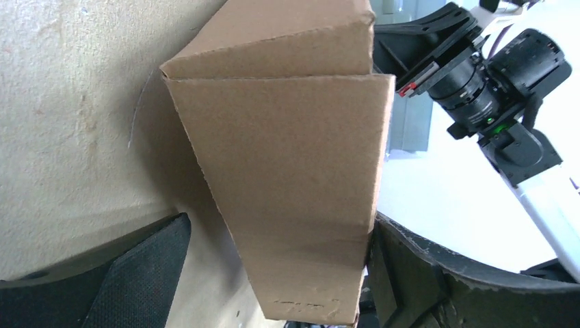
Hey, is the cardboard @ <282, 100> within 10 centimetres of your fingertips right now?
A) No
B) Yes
B
